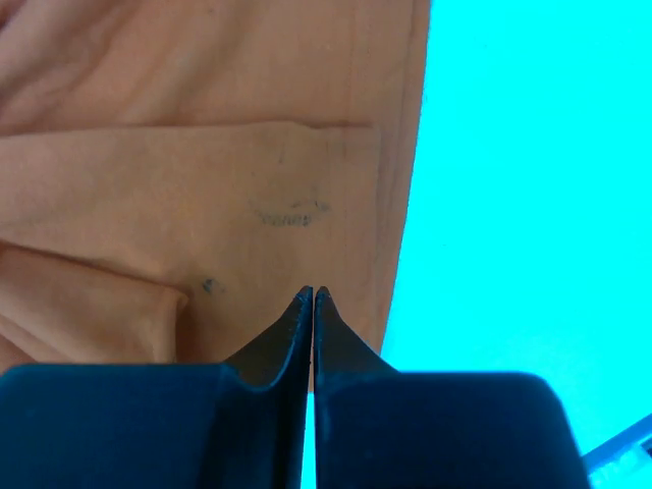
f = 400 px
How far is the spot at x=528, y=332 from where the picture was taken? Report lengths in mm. About 210 millimeters.
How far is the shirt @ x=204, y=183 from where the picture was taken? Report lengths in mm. About 157 millimeters.
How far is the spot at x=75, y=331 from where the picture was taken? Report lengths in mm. About 149 millimeters.
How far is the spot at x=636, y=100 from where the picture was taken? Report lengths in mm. About 174 millimeters.
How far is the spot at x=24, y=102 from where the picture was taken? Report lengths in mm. About 144 millimeters.
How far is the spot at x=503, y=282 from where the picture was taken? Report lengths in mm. About 197 millimeters.
